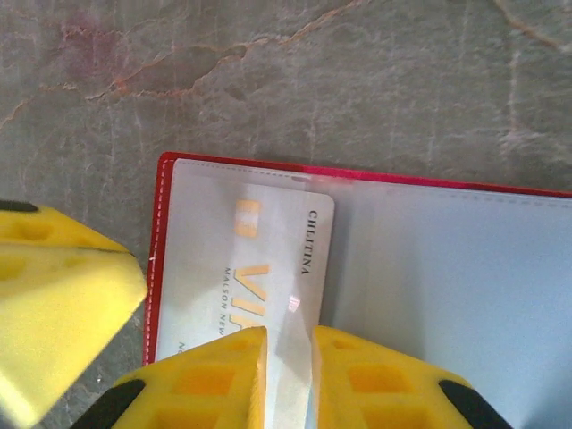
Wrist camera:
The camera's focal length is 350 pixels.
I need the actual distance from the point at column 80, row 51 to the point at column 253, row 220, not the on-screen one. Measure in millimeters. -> 137
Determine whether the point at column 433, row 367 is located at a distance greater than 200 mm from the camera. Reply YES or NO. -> NO.
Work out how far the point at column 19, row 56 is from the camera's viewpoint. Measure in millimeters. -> 203
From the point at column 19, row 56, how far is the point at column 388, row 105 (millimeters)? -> 224
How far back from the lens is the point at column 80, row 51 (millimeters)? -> 169
